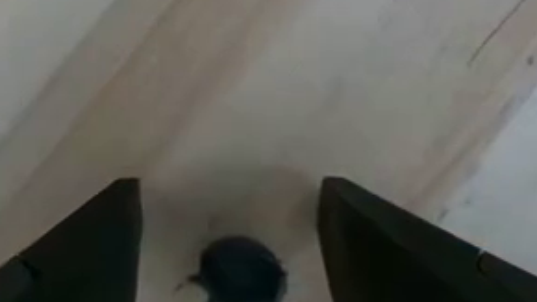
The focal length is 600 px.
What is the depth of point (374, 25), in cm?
10.6
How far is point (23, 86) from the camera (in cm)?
10.5
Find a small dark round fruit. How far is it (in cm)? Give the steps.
Pixel: (243, 273)
Opposite edges: (200, 260), (280, 300)
Apparent span = √((280 - 200)² + (300 - 260)²) = 89 px
Real span ≈ 1.5 cm
Depth = focal length · real span / apparent span = 600 · 1.5 / 89 = 10.1 cm
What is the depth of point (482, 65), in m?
0.106
